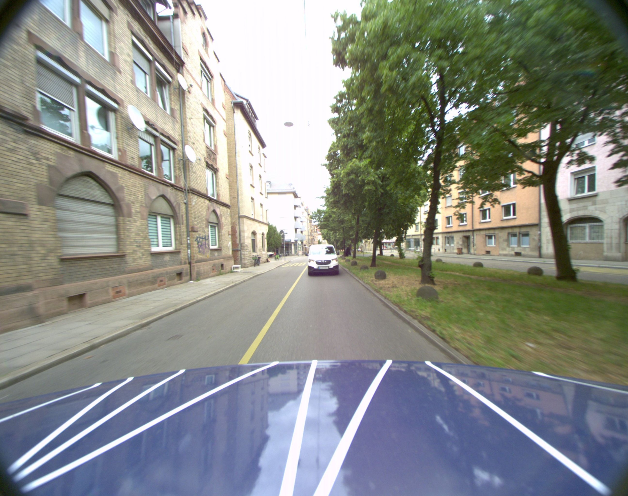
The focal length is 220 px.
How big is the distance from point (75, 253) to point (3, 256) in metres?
1.85

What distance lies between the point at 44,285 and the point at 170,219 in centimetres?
562

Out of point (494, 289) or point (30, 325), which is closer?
point (30, 325)

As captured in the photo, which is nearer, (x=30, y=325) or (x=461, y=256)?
(x=30, y=325)

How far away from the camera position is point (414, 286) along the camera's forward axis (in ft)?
26.4

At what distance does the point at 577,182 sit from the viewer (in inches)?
633

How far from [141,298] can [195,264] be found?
3533 mm

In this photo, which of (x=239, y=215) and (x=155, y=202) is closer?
(x=155, y=202)

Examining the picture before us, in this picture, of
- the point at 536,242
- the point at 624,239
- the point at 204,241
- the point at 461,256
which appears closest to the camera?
the point at 204,241

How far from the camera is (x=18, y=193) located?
4811 mm

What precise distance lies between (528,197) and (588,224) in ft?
15.3

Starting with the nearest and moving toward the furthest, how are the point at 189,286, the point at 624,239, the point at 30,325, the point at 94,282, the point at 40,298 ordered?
the point at 30,325 → the point at 40,298 → the point at 94,282 → the point at 189,286 → the point at 624,239

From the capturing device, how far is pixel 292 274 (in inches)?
589

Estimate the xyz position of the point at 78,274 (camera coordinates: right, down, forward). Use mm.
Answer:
(-6669, 673, 6210)

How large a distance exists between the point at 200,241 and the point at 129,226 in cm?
437

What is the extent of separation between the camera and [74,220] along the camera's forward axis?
20.8 feet

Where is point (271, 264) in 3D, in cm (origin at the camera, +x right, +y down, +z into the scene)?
(-479, 152, 2438)

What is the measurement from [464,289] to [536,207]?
60.9 ft

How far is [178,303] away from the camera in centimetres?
738

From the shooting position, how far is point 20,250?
485cm

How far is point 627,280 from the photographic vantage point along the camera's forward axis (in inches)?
359

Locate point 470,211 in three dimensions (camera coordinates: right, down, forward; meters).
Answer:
(18.95, -4.71, 26.90)

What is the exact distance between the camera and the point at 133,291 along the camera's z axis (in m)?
7.94
